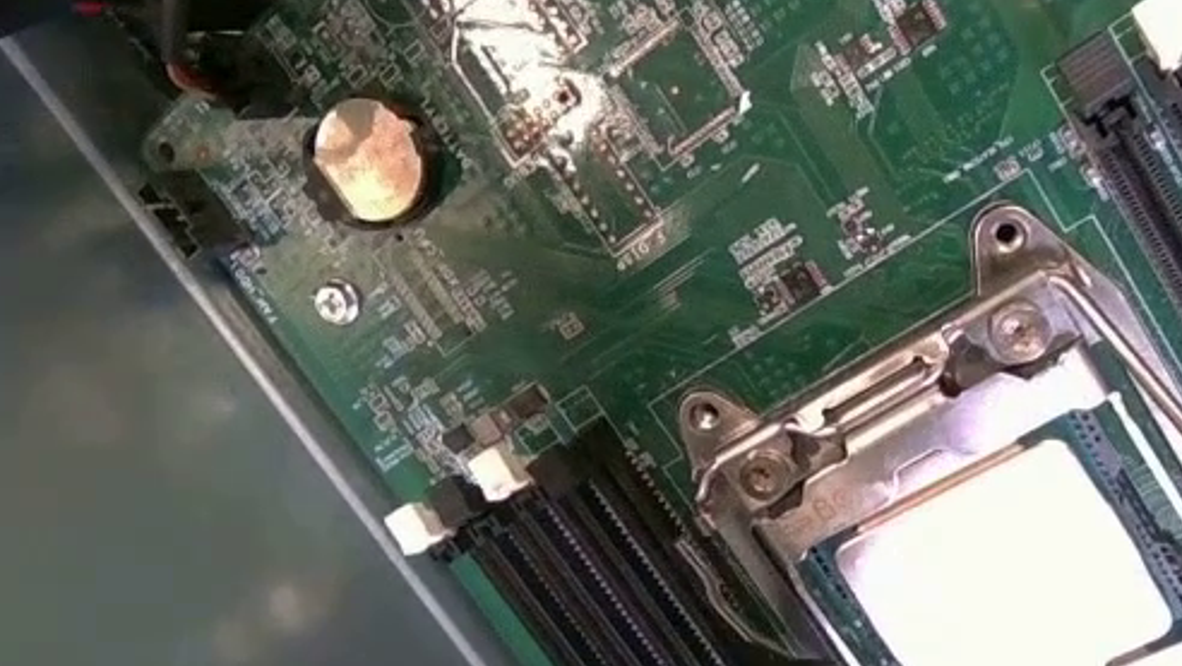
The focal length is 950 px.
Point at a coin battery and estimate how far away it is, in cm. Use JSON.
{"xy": [368, 159], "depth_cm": 15.4}
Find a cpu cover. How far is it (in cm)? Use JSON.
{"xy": [892, 424], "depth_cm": 14.7}
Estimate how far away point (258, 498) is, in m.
0.16
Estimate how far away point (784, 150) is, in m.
0.14
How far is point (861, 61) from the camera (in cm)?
13.6
